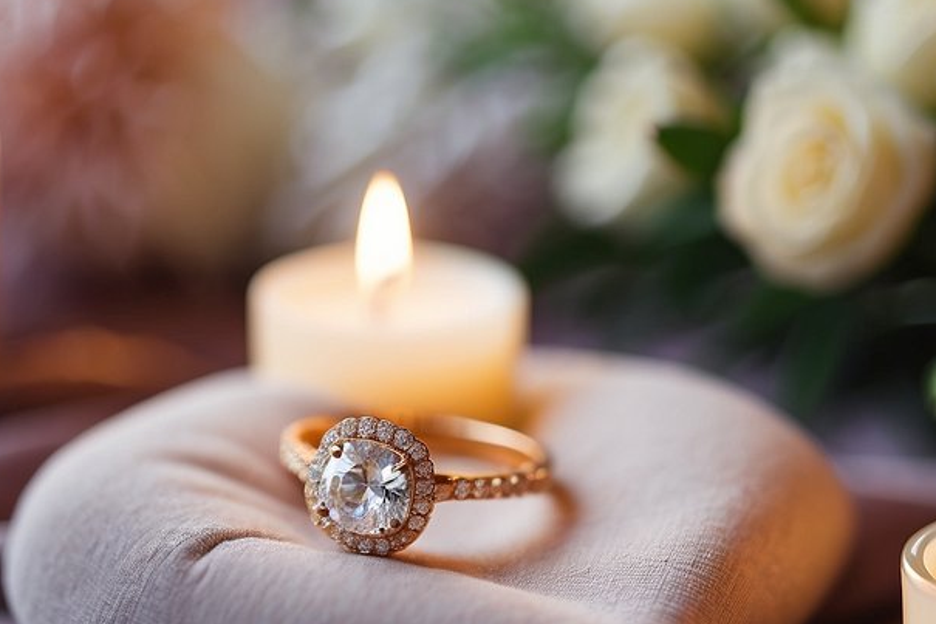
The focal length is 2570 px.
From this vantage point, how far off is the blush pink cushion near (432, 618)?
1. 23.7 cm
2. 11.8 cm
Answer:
1
